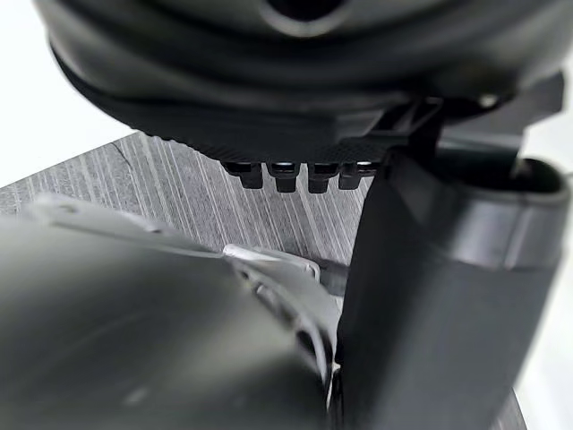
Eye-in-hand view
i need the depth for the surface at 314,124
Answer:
From the lens, the surface at 314,124 is about 5.8 centimeters away.
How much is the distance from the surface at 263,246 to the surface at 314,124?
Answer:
Going straight from the surface at 263,246 to the surface at 314,124 covers 55.4 centimeters.
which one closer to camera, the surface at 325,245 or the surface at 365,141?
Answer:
Of the surface at 325,245 and the surface at 365,141, the one in front from the camera's view is the surface at 365,141.
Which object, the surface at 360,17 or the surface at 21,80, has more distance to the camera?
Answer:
Of the two, the surface at 360,17 and the surface at 21,80, the farther is the surface at 21,80.
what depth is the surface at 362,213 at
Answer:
The surface at 362,213 lies at roughly 7.6 centimeters from the camera.
